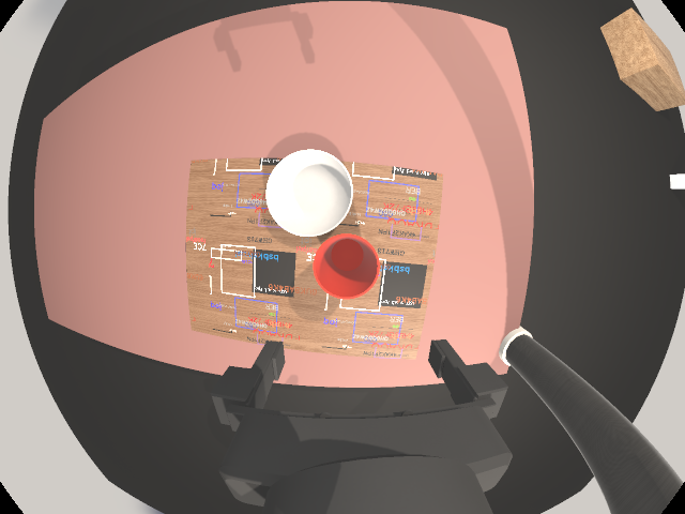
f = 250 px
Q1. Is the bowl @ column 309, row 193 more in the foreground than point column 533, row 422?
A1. yes

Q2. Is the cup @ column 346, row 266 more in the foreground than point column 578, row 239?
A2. yes

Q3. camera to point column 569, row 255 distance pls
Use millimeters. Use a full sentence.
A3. Seen from the camera, point column 569, row 255 lies at a depth of 1053 millimeters.

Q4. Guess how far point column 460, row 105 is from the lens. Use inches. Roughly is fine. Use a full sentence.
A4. Point column 460, row 105 sits 16 inches from the camera.

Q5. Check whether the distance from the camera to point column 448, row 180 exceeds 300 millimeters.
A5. yes

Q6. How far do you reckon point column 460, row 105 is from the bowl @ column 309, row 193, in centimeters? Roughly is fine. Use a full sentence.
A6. Point column 460, row 105 and the bowl @ column 309, row 193 sit about 34 centimeters from each other.

